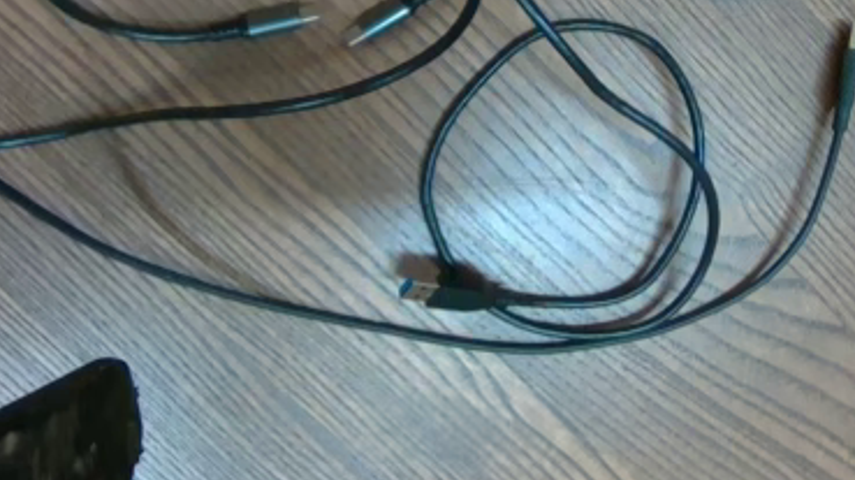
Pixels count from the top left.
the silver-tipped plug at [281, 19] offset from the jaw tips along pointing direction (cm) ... 22.2
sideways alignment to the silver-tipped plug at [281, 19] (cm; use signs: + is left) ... 9.3
